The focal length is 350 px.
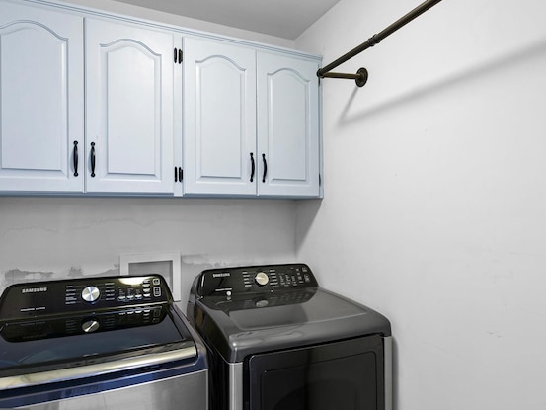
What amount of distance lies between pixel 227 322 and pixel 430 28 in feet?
4.54

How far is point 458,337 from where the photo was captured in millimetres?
1251

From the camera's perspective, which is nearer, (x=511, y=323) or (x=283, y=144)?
(x=511, y=323)

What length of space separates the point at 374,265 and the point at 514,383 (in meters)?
0.67

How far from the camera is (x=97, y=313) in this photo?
1542 millimetres

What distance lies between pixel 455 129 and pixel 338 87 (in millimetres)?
790

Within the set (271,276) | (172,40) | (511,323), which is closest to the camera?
(511,323)

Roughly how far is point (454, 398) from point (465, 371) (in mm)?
123

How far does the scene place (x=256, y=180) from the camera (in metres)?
1.86

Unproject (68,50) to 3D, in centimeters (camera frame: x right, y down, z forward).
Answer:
(-86, -65, 146)

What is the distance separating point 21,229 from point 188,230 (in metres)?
0.81

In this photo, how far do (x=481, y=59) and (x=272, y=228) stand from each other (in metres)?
1.47

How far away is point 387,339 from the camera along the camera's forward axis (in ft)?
4.89

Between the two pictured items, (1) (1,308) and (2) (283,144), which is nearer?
(1) (1,308)

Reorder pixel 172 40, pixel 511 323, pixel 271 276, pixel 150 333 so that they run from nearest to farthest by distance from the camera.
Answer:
pixel 511 323 < pixel 150 333 < pixel 172 40 < pixel 271 276

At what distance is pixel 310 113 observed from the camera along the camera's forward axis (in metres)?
1.99

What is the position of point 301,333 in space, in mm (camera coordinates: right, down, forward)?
(109, 490, 1365)

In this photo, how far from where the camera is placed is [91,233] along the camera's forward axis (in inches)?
72.1

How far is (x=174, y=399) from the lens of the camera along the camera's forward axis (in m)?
1.13

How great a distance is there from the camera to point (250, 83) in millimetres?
1830

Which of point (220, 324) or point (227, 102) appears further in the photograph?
point (227, 102)

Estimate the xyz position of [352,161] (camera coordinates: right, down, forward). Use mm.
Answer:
(403, -220, 1785)

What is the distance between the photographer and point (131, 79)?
62.0 inches
